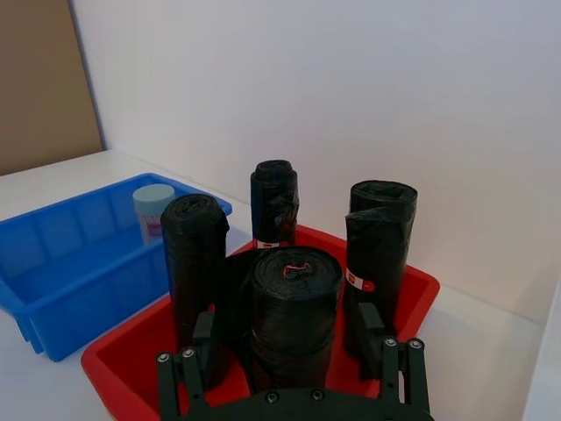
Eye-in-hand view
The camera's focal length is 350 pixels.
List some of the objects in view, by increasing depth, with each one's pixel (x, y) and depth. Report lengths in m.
black garbage bag roll: [276, 309], 0.153 m
black garbage bag roll: [195, 227], 0.209 m
black garbage bag roll: [379, 220], 0.231 m
red plastic tray: [120, 366], 0.248 m
black garbage bag roll: [274, 202], 0.283 m
white plastic bottle: [150, 201], 0.403 m
blue plastic basket: [72, 270], 0.418 m

